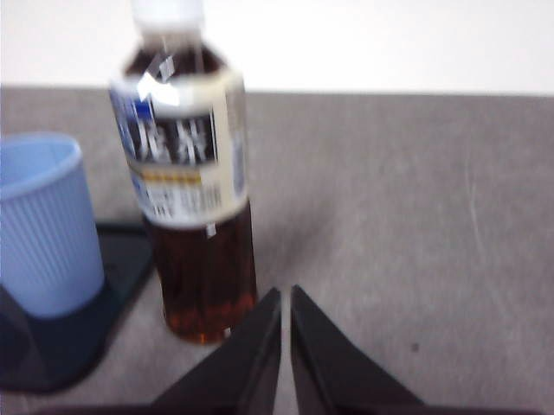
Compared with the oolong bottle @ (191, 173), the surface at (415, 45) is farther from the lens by 445mm.
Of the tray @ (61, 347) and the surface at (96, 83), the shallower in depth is the tray @ (61, 347).
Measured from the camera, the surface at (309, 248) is 333mm away.
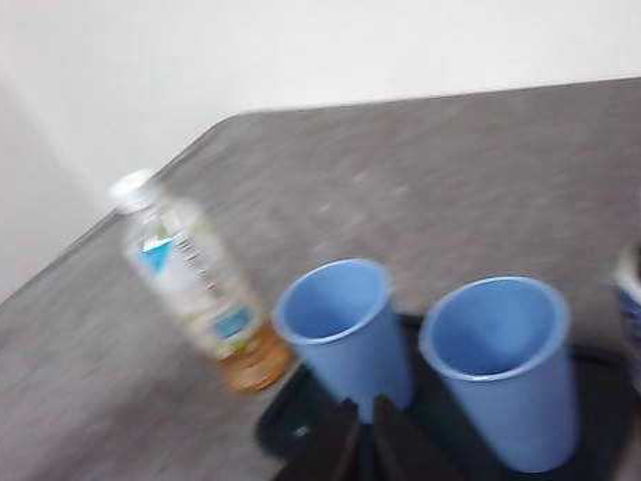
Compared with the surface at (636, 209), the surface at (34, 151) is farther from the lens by 678mm.
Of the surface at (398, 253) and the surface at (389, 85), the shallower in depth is the surface at (398, 253).
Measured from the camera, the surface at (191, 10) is 1010mm away.
